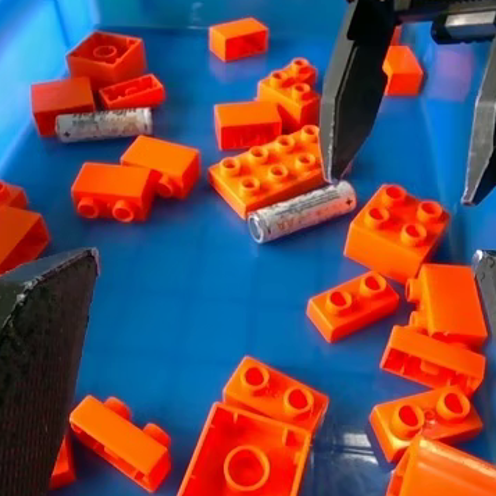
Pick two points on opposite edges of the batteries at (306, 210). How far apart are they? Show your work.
True span ~ 4.8 cm
Edges: (251, 230), (354, 193)
Span in pixels = sqrt((354 - 251)**2 + (230 - 193)**2) = 109 px
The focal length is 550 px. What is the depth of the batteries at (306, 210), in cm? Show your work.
Depth = focal length * true span / span in pixels = 550 * 4.8 / 109 = 24.2 cm
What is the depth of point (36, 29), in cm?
29.0
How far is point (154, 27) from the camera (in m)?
0.358
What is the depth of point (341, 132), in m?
0.214
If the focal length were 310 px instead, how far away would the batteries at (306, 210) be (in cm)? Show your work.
Depth = focal length * true span / span in pixels = 310 * 4.8 / 109 = 13.7 cm
